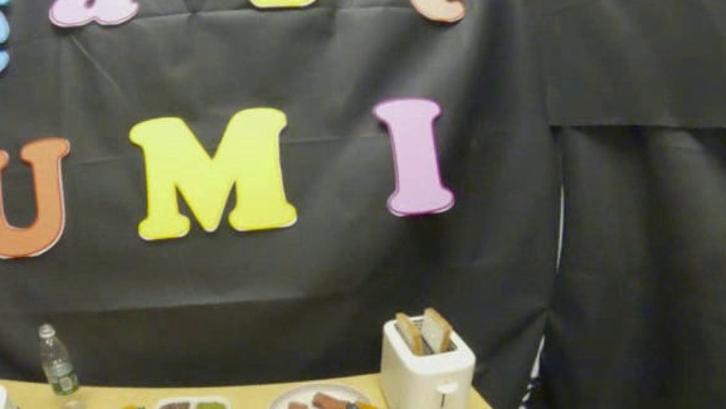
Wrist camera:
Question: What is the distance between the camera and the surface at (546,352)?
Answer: It's roughly 110.3 cm from the lens.

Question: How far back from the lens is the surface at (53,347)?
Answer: Close to 56.0 cm.

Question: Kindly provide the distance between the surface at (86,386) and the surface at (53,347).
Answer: It comes to 20.4 cm.

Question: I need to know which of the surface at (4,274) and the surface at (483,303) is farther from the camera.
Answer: That's the surface at (483,303).

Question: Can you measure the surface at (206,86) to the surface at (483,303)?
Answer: ~94.3 cm

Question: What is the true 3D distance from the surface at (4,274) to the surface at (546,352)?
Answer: It comes to 153.3 cm.

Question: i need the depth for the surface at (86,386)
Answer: About 67.5 cm.

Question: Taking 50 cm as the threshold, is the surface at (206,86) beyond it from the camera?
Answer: yes

